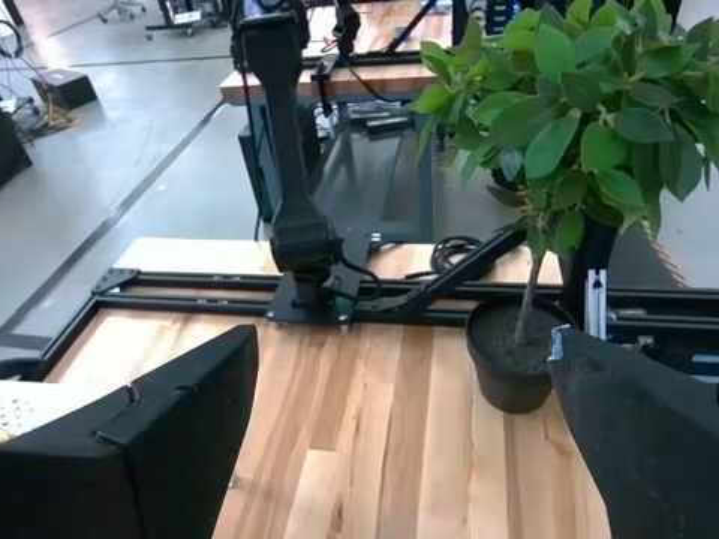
* **offset from gripper axis to the green potted plant:** Right: 12.8 centimetres and up: 5.2 centimetres
